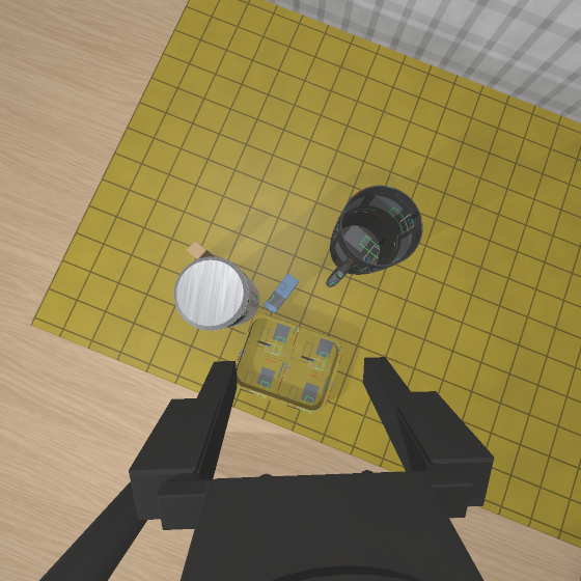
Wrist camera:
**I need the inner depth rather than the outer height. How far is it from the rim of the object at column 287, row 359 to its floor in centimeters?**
approx. 1.7 centimetres

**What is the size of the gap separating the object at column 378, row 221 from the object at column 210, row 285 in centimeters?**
approx. 8.1 centimetres

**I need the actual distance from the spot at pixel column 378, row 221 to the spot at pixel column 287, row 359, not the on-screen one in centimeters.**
approx. 20.9 centimetres

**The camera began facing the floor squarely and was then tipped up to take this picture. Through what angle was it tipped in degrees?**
approx. 5 deg

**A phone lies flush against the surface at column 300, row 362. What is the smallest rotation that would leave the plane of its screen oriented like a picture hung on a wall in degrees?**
approx. 90 deg

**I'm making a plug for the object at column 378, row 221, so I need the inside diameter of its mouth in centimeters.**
approx. 7.9 centimetres

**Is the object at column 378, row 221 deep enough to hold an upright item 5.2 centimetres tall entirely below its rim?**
yes

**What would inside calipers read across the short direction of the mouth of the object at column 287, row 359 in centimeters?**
approx. 8.6 centimetres

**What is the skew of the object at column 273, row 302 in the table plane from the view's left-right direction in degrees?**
approx. 53 deg

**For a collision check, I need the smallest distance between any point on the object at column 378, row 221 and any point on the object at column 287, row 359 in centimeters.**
approx. 5.9 centimetres

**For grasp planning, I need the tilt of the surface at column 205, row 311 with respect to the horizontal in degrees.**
approx. 0 deg

